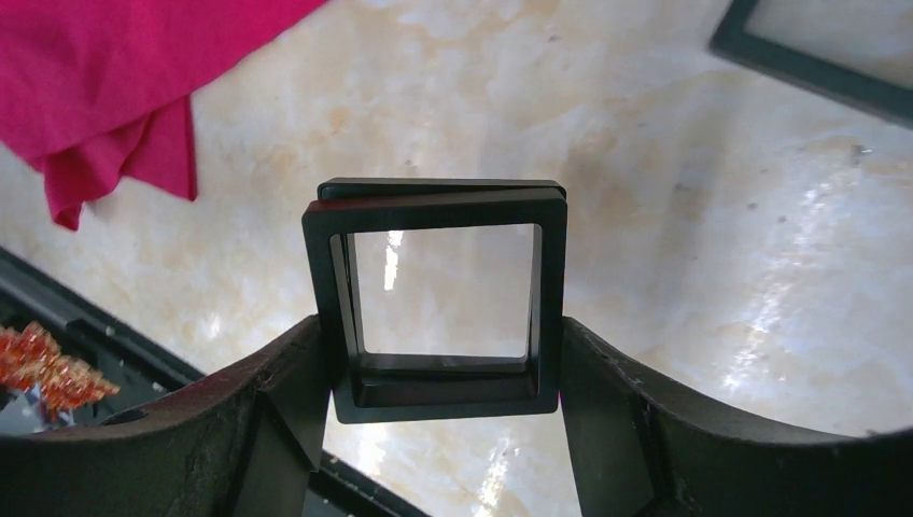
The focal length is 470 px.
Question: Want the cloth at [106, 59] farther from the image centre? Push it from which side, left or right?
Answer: Right

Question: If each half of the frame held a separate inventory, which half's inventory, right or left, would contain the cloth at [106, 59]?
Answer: Left

